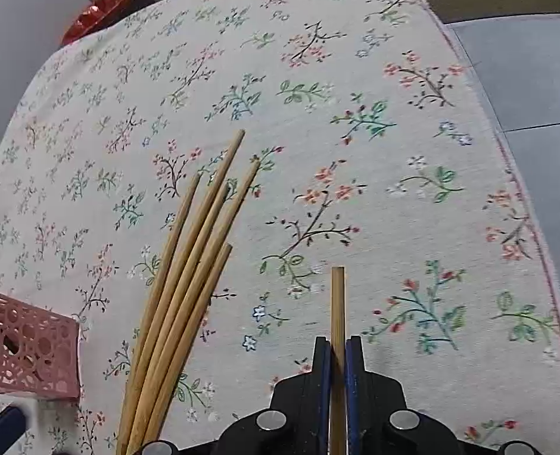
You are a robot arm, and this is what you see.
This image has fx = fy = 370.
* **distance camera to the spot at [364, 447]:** 2.6 inches
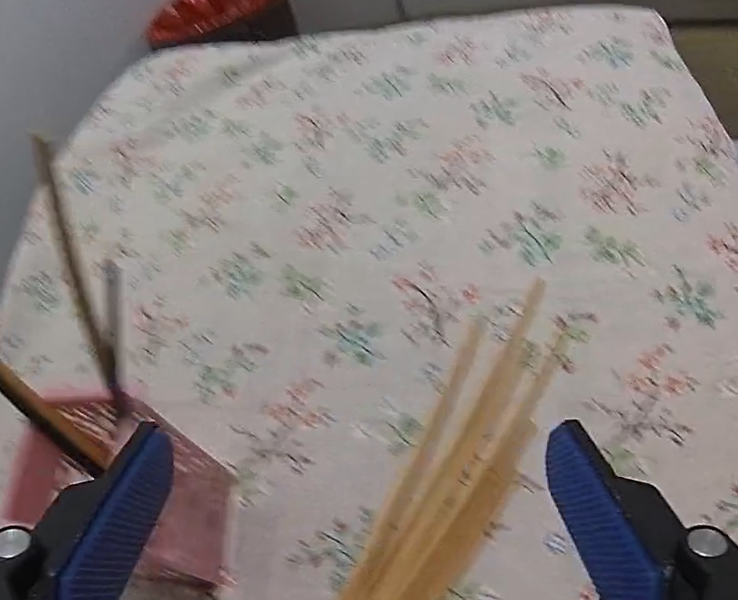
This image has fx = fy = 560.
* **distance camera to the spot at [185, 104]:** 21.2 inches
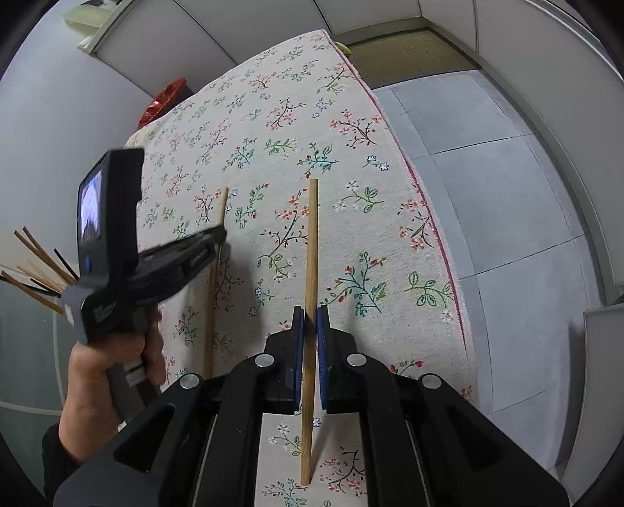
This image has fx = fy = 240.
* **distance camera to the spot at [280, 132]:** 10.1 inches
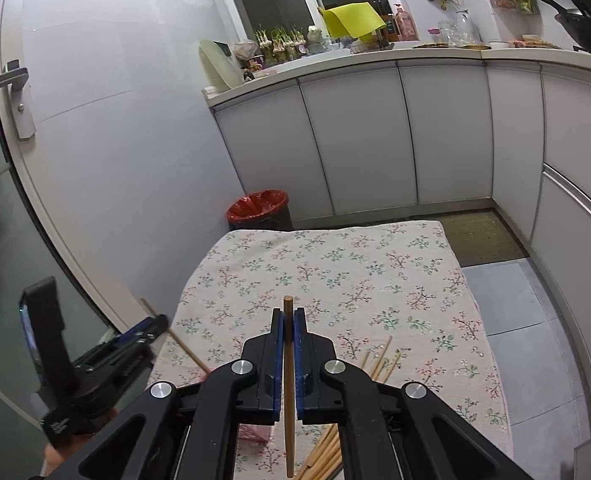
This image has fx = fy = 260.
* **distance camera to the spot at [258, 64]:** 52.3 inches
